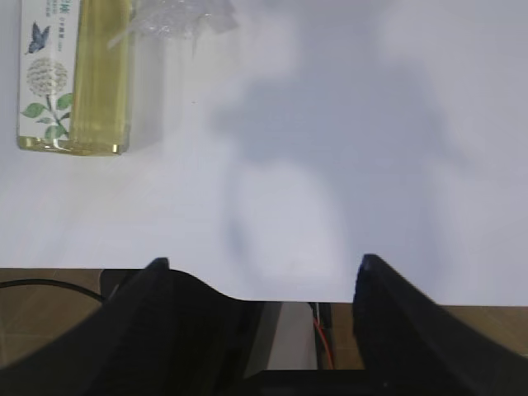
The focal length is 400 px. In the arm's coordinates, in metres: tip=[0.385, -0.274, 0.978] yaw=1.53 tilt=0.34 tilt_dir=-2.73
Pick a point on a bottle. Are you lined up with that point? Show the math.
Bottle: pixel (74, 95)
Going straight down, the gripper lands at: (294, 185)
Offset right in the picture ≈ -0.141 m
Offset up in the picture ≈ 0.063 m
Picture right, in the arm's axes = (cos(yaw), sin(yaw)) = (cos(1.53), sin(1.53)) = (0.041, 0.999)
Picture up, in the arm's axes = (-sin(yaw), cos(yaw)) = (-0.999, 0.041)
Move = offset right × picture right + offset up × picture up = -0.141 × (0.041, 0.999) + 0.063 × (-0.999, 0.041) = (-0.069, -0.138) m
Target = tip + move = (0.385, -0.274) + (-0.069, -0.138) = (0.316, -0.412) m
Distance to move = √((-0.069)² + (-0.138)²) = 0.154 m
Lined up (within 0.02 m)? 0.154 ≥ 0.02, so no
